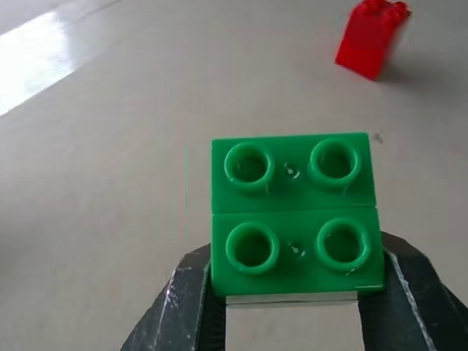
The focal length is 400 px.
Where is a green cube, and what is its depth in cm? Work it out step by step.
Pixel: (296, 218)
Opposite edges: (213, 216), (376, 212)
Span in the image = sqrt((376 - 213)^2 + (216 - 212)^2) = 163 px
Actual span ≈ 3.4 cm
Depth = focal length * actual span / span in the image = 400 * 3.4 / 163 = 8.3 cm
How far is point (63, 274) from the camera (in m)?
0.178
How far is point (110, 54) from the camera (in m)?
0.270
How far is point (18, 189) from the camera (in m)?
0.202
